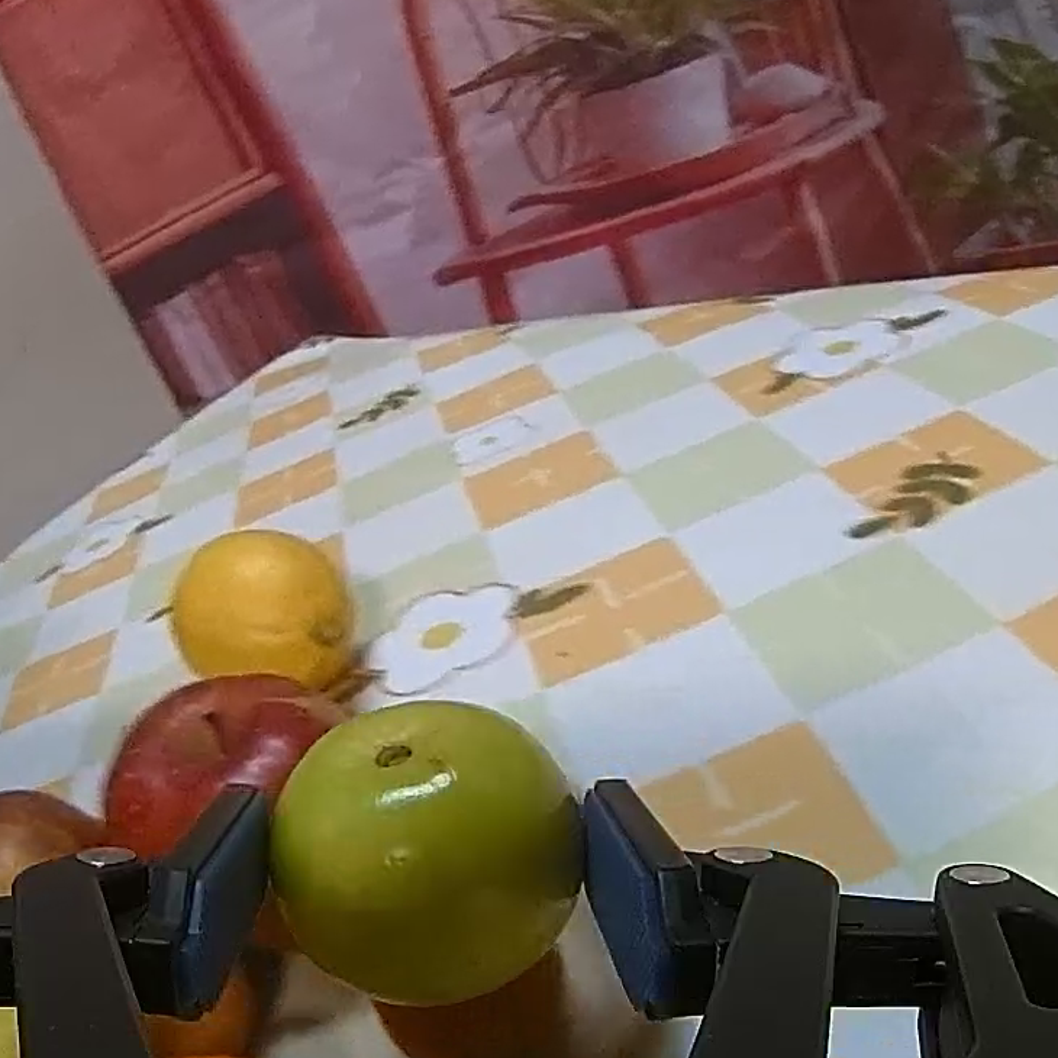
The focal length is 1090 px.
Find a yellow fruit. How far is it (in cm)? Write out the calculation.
Pixel: (261, 596)
Opposite edges: (173, 596), (352, 616)
Size in pixels = √((352 − 173)² + (616 − 596)²) = 180 px
Actual size ≈ 5.9 cm
Depth = focal length × actual size / size in pixels = 1090 × 5.9 / 180 = 35.7 cm
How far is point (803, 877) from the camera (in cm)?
9.5
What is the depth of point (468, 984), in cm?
13.8
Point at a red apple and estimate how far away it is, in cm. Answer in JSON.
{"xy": [245, 728], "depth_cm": 22.5}
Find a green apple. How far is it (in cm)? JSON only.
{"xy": [422, 852], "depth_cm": 13.2}
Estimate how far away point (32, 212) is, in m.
1.232
